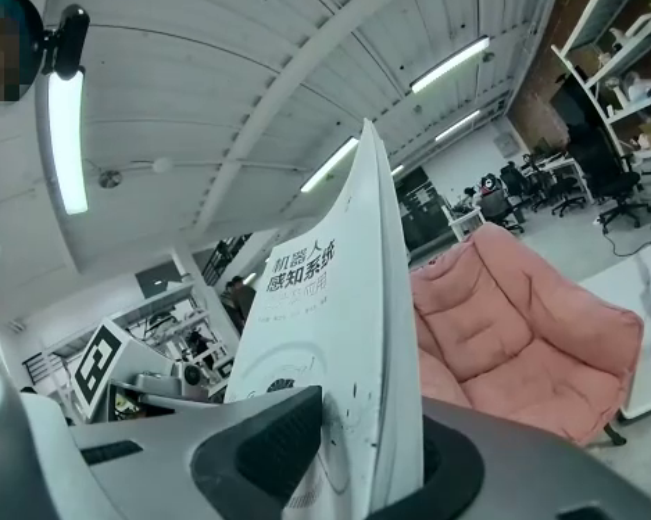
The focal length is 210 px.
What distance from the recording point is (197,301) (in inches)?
111.40

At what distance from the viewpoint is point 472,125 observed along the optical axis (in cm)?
434.3

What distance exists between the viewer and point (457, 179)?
467.0cm

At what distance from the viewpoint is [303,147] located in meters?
3.126

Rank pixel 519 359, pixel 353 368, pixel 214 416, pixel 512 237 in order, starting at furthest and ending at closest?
pixel 512 237
pixel 519 359
pixel 353 368
pixel 214 416

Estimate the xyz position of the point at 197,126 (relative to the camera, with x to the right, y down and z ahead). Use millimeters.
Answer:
(-1270, -1340, 1795)

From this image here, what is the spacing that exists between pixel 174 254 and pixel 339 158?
115.16 inches

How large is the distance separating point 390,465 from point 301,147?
11.766 ft

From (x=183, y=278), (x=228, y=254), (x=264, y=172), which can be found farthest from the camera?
(x=228, y=254)

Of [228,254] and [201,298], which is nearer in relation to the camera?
[201,298]

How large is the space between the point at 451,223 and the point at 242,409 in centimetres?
389.4

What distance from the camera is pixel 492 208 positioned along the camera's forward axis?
3040 mm

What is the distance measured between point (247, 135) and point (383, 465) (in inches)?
107.03

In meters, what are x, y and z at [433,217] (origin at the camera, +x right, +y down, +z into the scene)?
(2.687, -1.133, 4.875)

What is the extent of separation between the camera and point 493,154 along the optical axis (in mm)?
4243

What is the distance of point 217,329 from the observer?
2.757 meters

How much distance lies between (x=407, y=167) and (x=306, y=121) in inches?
134.05

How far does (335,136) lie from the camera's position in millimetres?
3266

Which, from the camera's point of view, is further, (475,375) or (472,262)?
(472,262)

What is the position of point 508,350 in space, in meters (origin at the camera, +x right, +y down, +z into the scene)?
(0.660, 0.311, 0.552)

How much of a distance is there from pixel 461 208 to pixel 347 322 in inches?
161.10

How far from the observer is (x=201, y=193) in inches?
108.44

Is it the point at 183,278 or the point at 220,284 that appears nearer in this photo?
the point at 183,278
